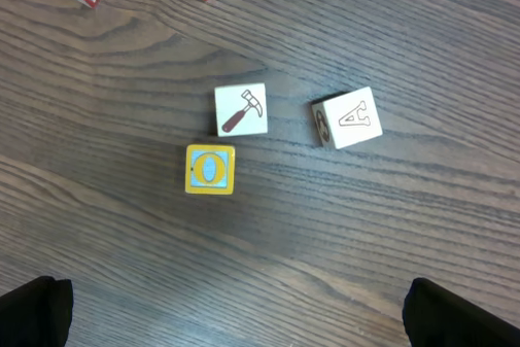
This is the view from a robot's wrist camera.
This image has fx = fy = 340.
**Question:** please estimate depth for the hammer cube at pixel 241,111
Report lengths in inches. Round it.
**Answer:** 8 inches.

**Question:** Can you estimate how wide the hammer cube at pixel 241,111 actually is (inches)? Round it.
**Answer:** 1 inch.

